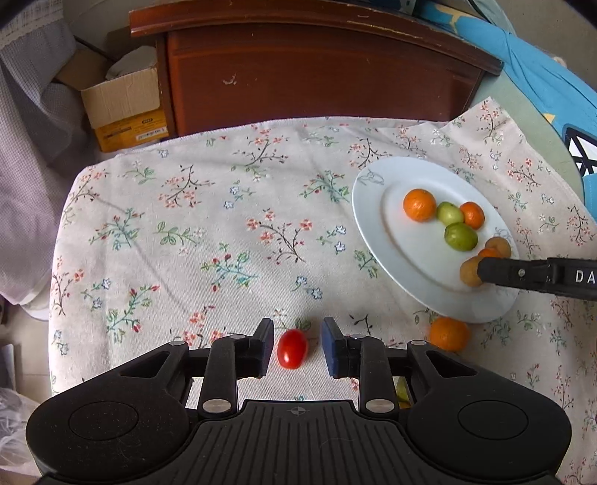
Prompt: Would you say the spot at (308, 409) lies more than 8 cm from where the camera is? Write 1 for yes and 0 for no.
Response: 0

Prompt: Would you say the spot at (93, 196) lies more than 50 cm from where the camera is? Write 1 for yes and 0 for no.
Response: 0

Prompt: Would you say the cherry tomato at (292, 348) lies more than 21 cm from where the camera is? Write 1 for yes and 0 for no.
Response: 0

Prompt: Would you say the spot at (79, 186) lies more than 12 cm from where the camera is? Write 1 for yes and 0 for no.
Response: 1

Prompt: Would you say the spot at (480, 151) lies more than 10 cm from where the camera is? Write 1 for yes and 0 for no.
Response: 1

Prompt: Would you say the spot at (435, 299) lies more than 30 cm from where the camera is? Write 1 for yes and 0 for no.
Response: 0

Prompt: What is the distance between the camera and the spot at (308, 321), in cm? Digits only.
Response: 19.4

